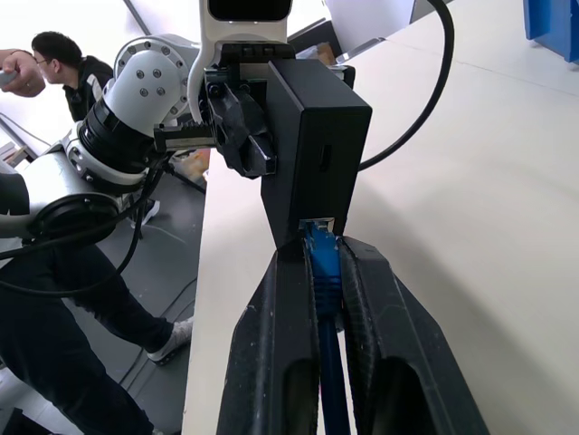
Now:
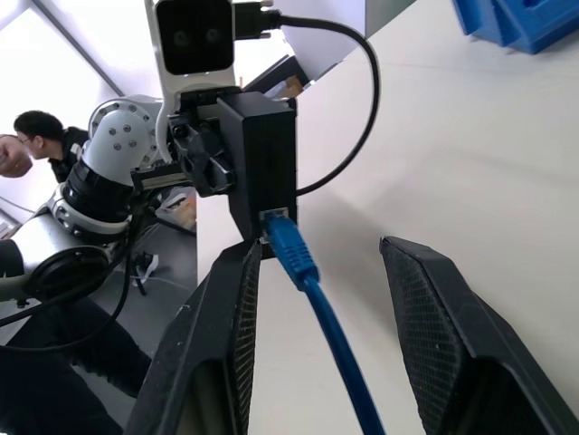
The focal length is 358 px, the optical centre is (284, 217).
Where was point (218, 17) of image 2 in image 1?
out of view
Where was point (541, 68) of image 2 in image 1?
out of view
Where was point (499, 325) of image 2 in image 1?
on the gripper
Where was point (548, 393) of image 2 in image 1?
on the gripper
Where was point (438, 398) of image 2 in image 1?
on the gripper
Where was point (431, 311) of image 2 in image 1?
on the gripper
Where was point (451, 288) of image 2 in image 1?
on the gripper
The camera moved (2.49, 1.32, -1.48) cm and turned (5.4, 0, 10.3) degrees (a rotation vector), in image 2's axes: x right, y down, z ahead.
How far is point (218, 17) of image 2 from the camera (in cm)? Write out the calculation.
Match in image 1: out of view, so can't triangulate
Depth ≈ 18.1 cm
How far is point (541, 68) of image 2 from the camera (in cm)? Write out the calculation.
Match in image 1: out of view, so can't triangulate
Depth ≈ 31.7 cm
